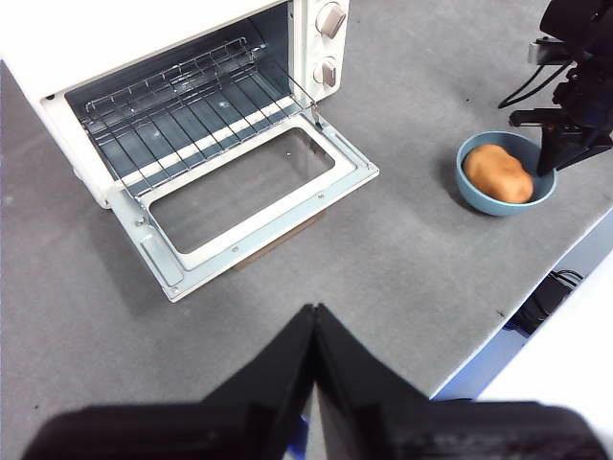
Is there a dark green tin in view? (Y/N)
N

Estimate the distance from the camera to the spot at pixel (340, 126). (Unit: inches) Use a full sentence.
The range from the camera to the spot at pixel (340, 126) is 25 inches.

How far from the spot at pixel (456, 248) is the spot at pixel (198, 68)? (Unit: inches) Use a full sentence.
The actual distance between the spot at pixel (198, 68) and the spot at pixel (456, 248) is close to 17 inches.

Can you see a potato? (Y/N)
Y

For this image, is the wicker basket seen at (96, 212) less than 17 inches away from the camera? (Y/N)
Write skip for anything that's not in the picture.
skip

